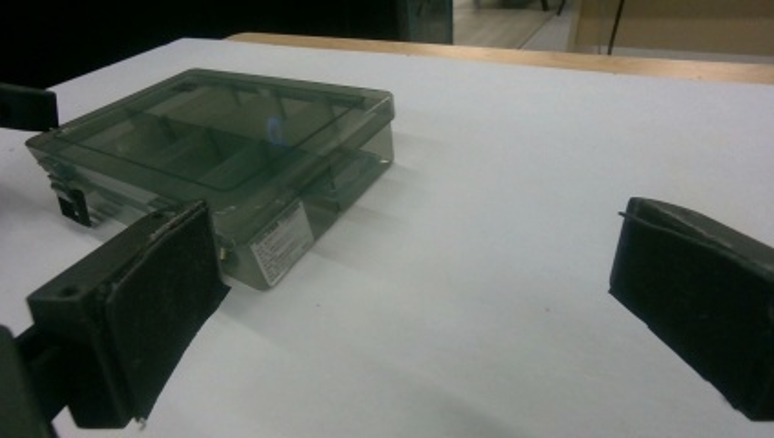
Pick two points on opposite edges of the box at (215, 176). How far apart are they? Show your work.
True size ≈ 20.4 cm
Opposite edges: (35, 155), (360, 194)
Size in pixels = √((360 - 35)² + (194 - 155)²) = 327 px
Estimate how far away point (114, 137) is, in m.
0.283
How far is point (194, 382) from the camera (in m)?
0.155
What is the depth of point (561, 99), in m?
0.303
